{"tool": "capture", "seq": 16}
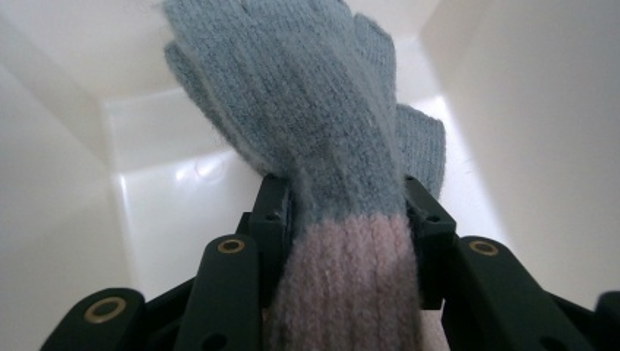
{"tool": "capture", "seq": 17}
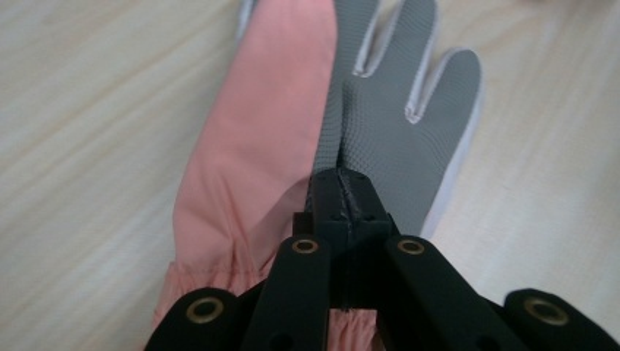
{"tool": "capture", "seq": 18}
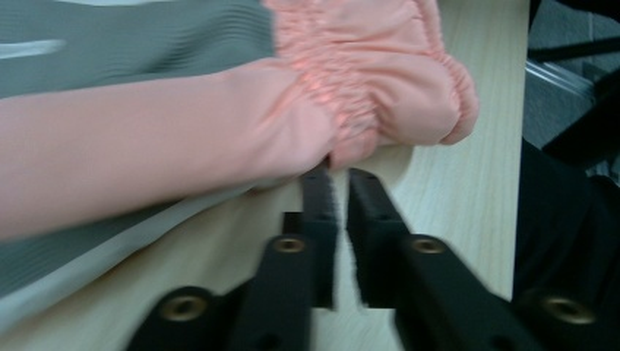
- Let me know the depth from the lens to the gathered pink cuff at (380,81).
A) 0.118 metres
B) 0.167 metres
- A)
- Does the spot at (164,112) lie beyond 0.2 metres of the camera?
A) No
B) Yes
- A)
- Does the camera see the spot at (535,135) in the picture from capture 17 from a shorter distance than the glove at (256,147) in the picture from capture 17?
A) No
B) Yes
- A)
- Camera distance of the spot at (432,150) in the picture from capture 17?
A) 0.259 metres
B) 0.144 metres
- B)
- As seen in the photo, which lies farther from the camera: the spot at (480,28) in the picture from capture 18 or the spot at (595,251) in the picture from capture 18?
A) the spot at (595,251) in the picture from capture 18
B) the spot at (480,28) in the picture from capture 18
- A)
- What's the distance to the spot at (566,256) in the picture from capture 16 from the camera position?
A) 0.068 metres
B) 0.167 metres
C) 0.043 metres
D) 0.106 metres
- B)
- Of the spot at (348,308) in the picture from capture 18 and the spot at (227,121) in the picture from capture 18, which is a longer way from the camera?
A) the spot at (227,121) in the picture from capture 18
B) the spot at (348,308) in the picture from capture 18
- B)
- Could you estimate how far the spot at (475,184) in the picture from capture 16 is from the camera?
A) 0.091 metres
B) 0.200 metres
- B)
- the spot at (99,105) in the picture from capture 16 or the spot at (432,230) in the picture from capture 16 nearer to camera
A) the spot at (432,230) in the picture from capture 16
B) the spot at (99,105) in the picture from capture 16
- A)
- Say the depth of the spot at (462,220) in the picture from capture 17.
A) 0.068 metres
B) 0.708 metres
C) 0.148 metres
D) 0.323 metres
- C)
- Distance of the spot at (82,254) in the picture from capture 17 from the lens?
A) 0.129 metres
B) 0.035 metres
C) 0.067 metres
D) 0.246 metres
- A)
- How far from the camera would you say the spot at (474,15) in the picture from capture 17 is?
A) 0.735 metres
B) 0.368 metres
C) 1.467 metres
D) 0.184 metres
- D)
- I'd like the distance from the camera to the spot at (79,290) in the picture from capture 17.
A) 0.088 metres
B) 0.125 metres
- B)
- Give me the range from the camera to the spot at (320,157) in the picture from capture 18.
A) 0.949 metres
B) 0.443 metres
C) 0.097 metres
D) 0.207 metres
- C)
